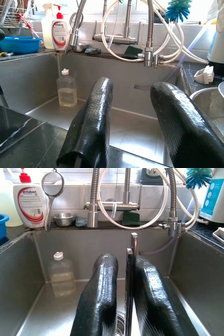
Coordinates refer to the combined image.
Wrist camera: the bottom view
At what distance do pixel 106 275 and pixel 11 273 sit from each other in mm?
377

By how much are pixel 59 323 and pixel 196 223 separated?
546 mm

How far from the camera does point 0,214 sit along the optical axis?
398 millimetres

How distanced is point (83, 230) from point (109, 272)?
41.7cm

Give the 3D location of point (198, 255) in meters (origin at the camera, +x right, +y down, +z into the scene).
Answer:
(0.245, 0.009, 0.405)

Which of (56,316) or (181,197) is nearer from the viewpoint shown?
(56,316)

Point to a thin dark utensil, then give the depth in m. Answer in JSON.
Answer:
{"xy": [129, 279], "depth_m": 0.083}

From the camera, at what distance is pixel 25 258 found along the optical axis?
16.35 inches

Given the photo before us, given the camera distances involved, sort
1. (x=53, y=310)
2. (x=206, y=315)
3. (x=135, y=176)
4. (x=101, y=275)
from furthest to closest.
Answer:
1. (x=135, y=176)
2. (x=53, y=310)
3. (x=206, y=315)
4. (x=101, y=275)

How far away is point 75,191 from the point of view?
0.47m

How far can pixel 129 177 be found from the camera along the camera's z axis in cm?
43.3

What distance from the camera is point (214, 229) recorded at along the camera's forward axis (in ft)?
1.44

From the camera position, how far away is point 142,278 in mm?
70

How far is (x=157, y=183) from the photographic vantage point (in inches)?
19.78

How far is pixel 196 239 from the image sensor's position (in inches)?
16.25

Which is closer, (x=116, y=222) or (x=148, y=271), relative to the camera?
(x=148, y=271)

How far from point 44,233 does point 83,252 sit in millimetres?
140

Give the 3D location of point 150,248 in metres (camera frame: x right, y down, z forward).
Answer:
(0.138, -0.010, 0.520)
